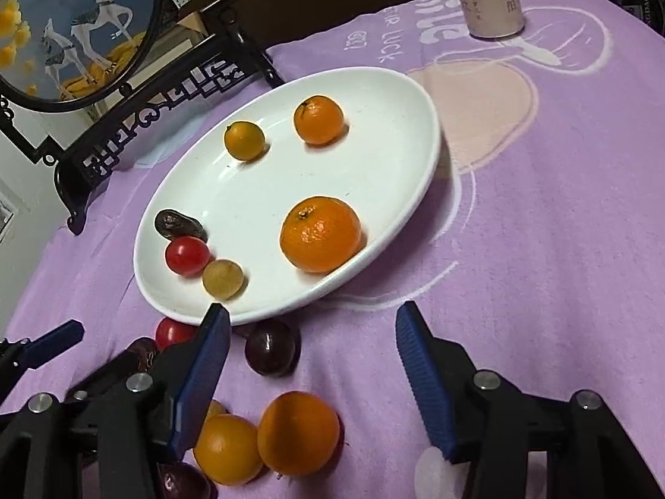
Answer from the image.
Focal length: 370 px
Relative to the white oval plate at (381, 169), how far left/right, up/down and forward/back is the orange at (318, 118), using the camera's directions? Answer in inches. Use signs: + is right and down and forward. Format: JSON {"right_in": -1.7, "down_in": -1.7, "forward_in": 1.1}
Is the orange at (318, 118) too wide relative to a 0.8 inches gripper opening? Format: JSON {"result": true}
